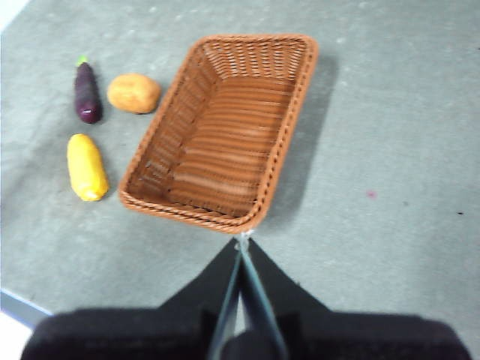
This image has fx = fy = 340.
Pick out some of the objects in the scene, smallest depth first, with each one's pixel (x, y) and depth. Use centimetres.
1. brown wicker basket: [212, 154], 47.0 cm
2. yellow corn: [88, 179], 47.6 cm
3. brown potato: [134, 93], 51.5 cm
4. purple eggplant: [88, 103], 55.5 cm

